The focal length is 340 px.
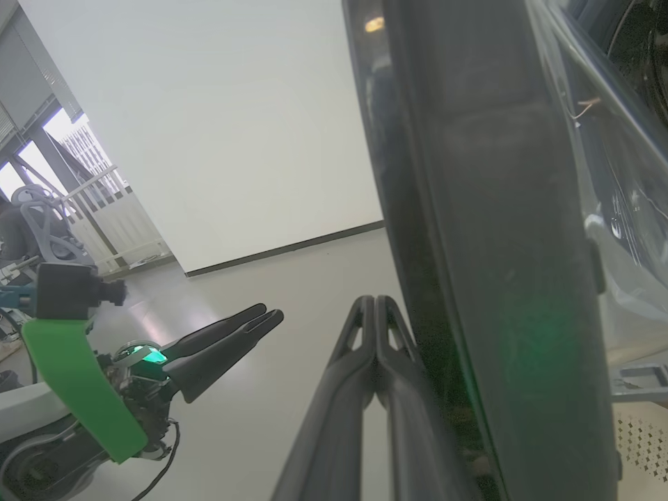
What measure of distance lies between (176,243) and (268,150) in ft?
3.446

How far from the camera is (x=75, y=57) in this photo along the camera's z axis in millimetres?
2119

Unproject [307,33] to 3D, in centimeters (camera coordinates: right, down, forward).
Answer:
(-11.4, -96.3, 159.3)

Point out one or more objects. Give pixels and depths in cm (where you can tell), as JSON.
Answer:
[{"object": "person", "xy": [14, 235], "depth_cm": 262.1}, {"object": "door", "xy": [497, 209]}]

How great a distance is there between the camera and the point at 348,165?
1780 millimetres

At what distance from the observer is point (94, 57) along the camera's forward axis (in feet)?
6.804

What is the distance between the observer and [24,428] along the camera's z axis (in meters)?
0.206

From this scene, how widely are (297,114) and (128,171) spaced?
50.91 inches

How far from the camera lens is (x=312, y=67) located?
164.9 cm

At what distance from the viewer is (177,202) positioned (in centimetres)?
231.3

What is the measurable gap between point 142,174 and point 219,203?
0.575 metres

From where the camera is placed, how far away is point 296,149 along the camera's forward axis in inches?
72.72

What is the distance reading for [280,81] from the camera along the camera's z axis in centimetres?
173.0

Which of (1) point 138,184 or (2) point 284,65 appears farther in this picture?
(1) point 138,184

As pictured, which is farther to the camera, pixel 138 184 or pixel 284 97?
pixel 138 184

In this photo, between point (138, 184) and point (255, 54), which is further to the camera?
point (138, 184)

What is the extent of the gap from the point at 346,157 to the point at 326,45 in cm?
48.7

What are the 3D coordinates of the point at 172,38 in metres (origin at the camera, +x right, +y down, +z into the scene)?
(-0.811, -1.063, 1.843)
